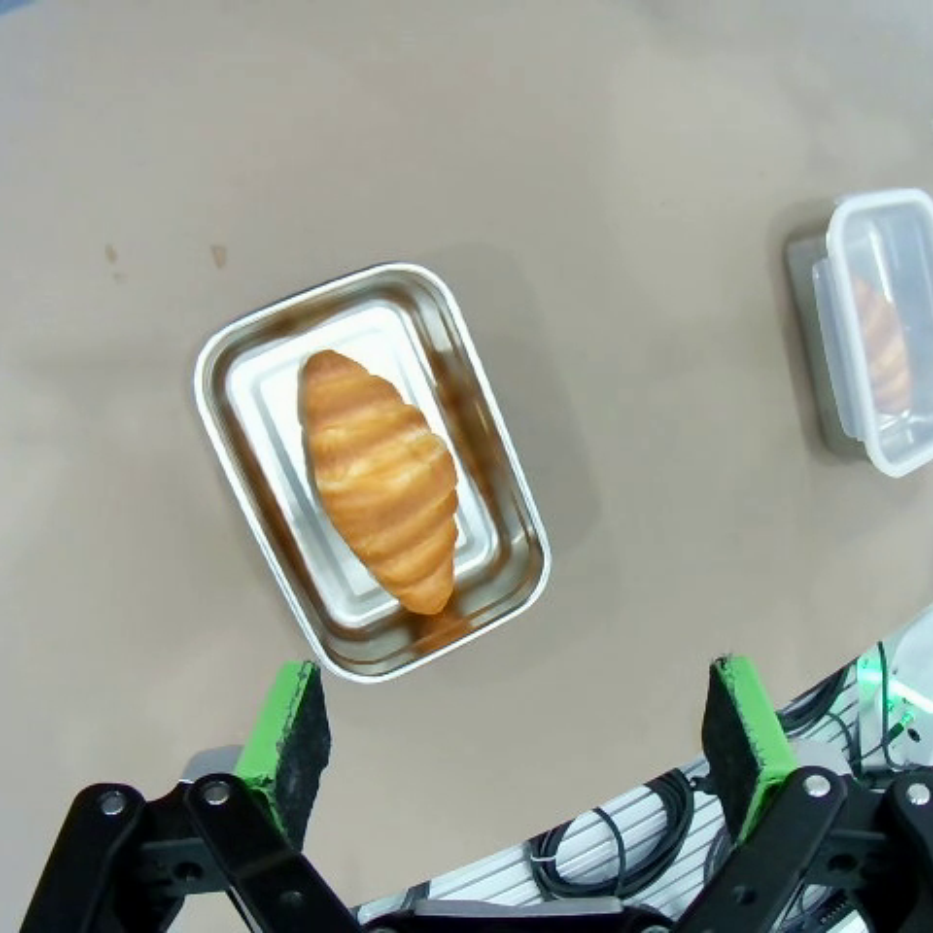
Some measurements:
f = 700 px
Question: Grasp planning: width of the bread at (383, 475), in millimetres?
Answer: It's about 66 mm across.

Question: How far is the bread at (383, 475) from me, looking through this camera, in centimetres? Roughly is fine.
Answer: Estimated at 33 cm.

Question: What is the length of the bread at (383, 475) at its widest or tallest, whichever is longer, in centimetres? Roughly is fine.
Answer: Approximately 13 cm.

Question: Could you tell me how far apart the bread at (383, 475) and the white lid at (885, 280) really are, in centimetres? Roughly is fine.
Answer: Best guess: 41 cm.

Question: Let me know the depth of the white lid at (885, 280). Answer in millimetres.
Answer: The white lid at (885, 280) sits about 475 mm away.

